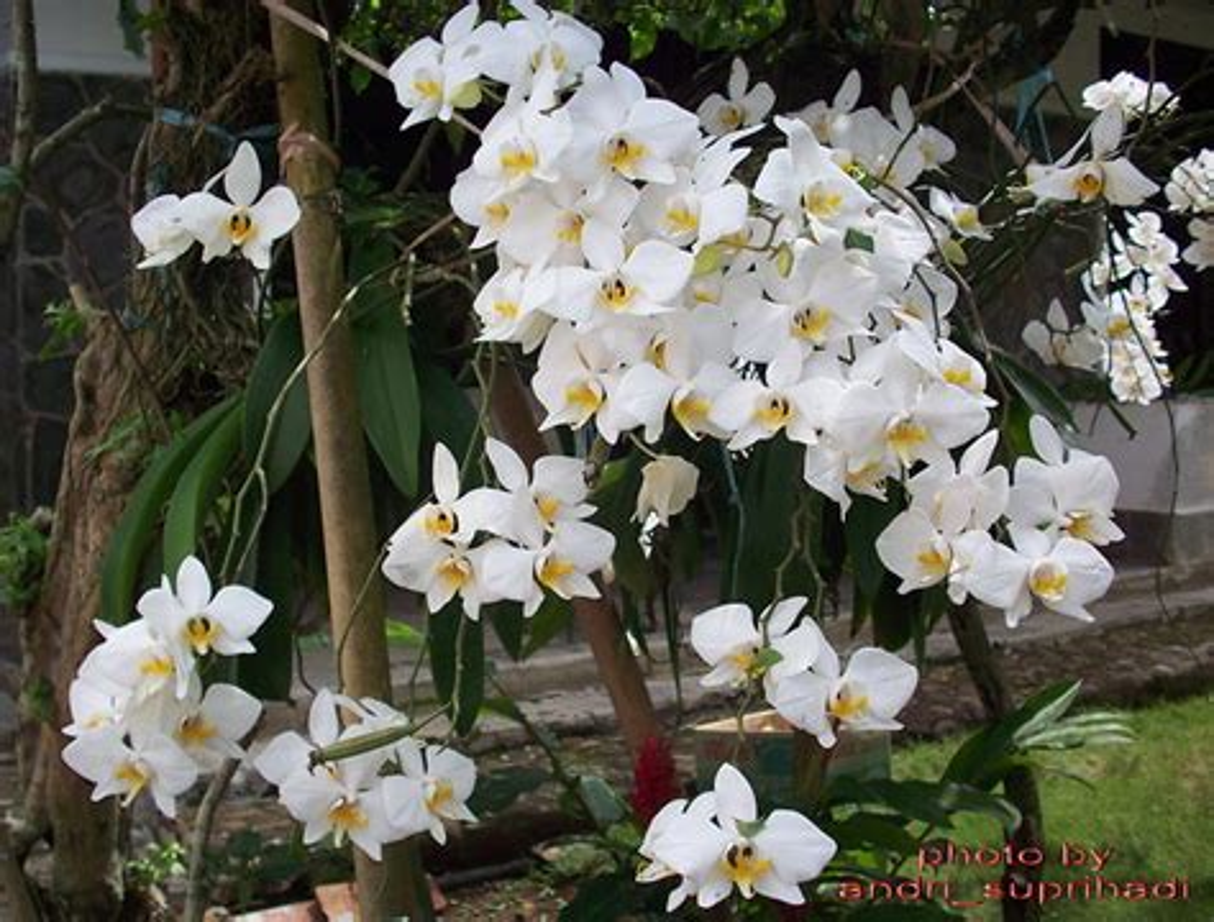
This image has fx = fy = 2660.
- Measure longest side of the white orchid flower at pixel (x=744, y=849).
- 0.09 m.
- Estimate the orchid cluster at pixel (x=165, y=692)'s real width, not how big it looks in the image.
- 0.12 m.
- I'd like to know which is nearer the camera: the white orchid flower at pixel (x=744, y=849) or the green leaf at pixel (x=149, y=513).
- The white orchid flower.
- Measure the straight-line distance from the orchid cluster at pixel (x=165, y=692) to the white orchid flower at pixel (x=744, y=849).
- 0.30 m.
